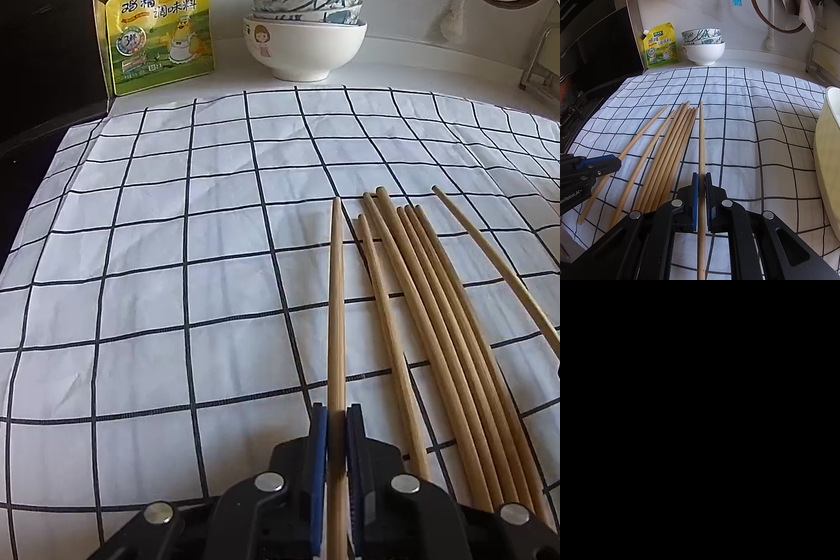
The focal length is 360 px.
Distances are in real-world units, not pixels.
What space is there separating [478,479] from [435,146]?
0.863 feet

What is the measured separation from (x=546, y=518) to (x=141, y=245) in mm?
250

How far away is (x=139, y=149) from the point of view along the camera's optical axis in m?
0.259

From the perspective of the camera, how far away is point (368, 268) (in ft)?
0.602

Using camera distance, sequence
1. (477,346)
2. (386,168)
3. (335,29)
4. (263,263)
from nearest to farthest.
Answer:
(477,346) → (263,263) → (386,168) → (335,29)

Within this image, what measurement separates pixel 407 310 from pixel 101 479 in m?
0.163

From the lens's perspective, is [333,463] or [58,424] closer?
[333,463]

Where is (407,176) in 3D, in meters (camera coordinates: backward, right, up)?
(-0.240, 0.090, 0.078)

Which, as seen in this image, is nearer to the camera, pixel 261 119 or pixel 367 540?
pixel 367 540

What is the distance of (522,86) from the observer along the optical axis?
1.583 feet

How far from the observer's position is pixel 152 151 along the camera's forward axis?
25.7cm

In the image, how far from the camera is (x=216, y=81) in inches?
14.51

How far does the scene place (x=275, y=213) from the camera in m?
0.211

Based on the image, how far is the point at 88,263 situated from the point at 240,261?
91 millimetres

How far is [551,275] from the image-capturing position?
183 mm

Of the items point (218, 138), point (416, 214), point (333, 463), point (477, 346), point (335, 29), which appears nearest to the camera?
point (333, 463)

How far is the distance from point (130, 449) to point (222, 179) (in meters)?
0.175

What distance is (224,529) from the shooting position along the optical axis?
58mm

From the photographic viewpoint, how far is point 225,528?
5.8cm

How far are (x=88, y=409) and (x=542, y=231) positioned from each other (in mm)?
305

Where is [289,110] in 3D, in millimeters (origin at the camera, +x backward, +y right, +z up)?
(-294, 3, 153)

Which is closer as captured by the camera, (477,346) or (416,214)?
(477,346)

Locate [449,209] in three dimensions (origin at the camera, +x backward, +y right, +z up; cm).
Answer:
(-21.8, 11.3, 5.0)
